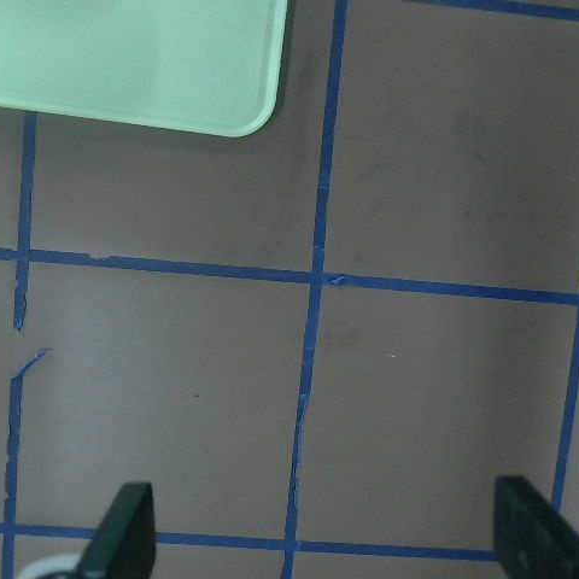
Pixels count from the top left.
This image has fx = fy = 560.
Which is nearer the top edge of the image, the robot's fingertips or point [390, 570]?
The robot's fingertips
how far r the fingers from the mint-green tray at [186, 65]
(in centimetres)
Approx. 38.5 centimetres
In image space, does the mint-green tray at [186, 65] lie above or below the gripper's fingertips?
Above
